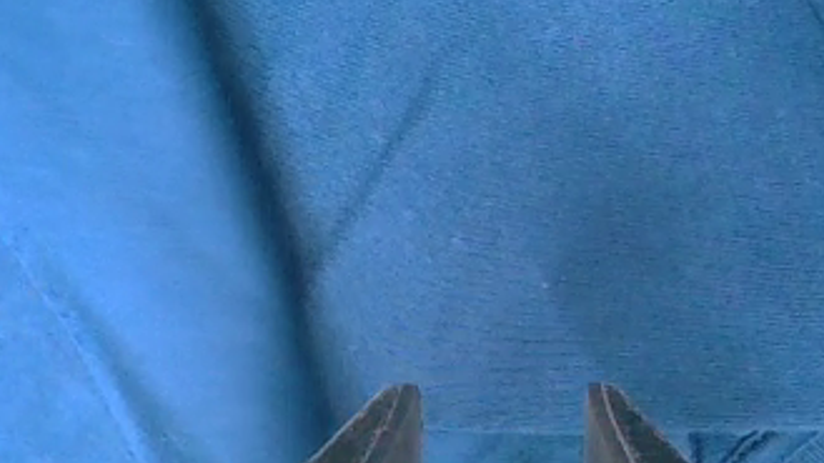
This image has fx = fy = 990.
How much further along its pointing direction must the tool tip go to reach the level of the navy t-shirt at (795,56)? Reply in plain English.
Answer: Counting only the direction the gripper points, the navy t-shirt is ahead of the jaw tips by 4.7 centimeters.
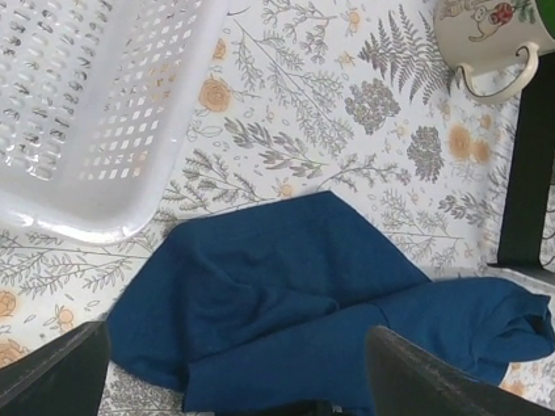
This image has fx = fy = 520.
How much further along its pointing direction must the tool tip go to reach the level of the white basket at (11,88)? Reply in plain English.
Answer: Counting only the direction the gripper points, the white basket is ahead of the jaw tips by 23.4 centimeters.
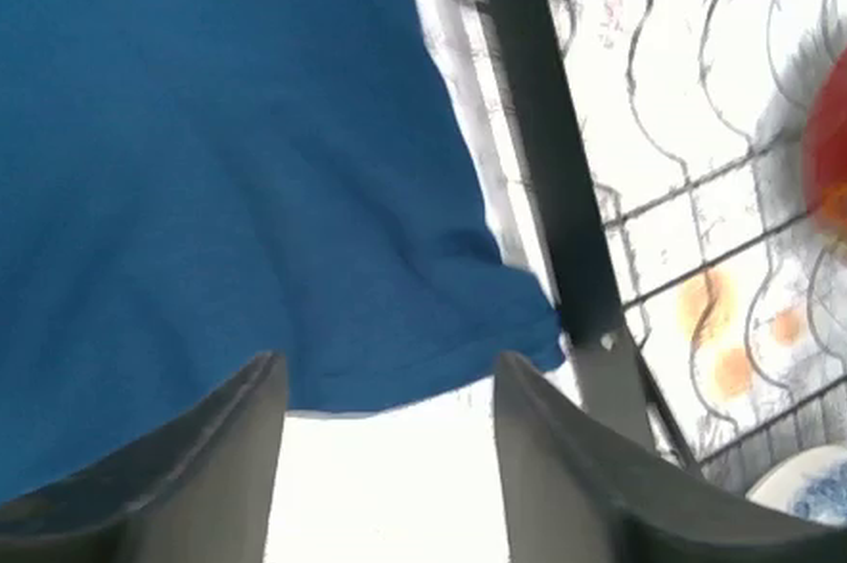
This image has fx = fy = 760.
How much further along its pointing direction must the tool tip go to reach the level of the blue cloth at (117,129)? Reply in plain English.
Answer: Counting only the direction the gripper points, the blue cloth is ahead of the jaw tips by 11.5 centimeters.
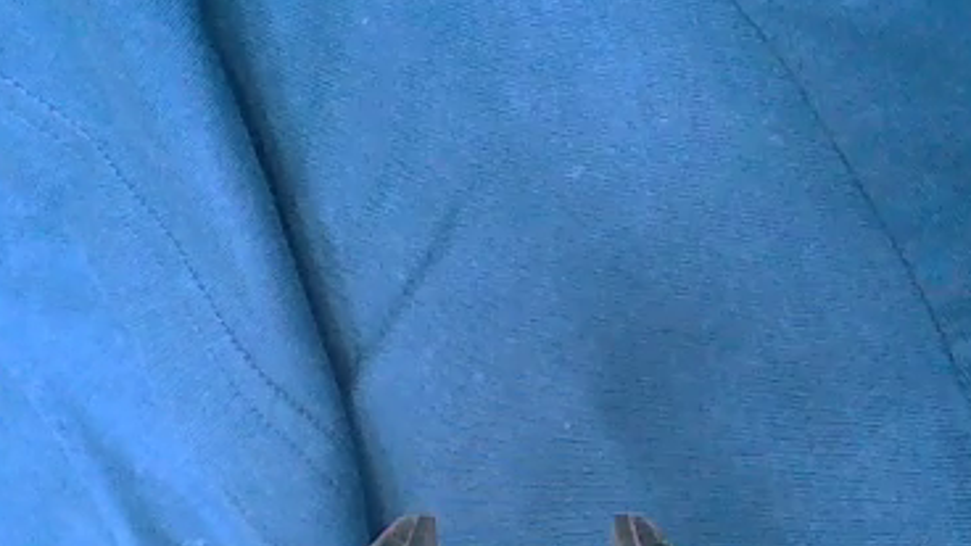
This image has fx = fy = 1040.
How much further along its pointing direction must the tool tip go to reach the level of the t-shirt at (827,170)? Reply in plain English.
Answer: Counting only the direction the gripper points, the t-shirt is ahead of the jaw tips by 5.2 centimeters.
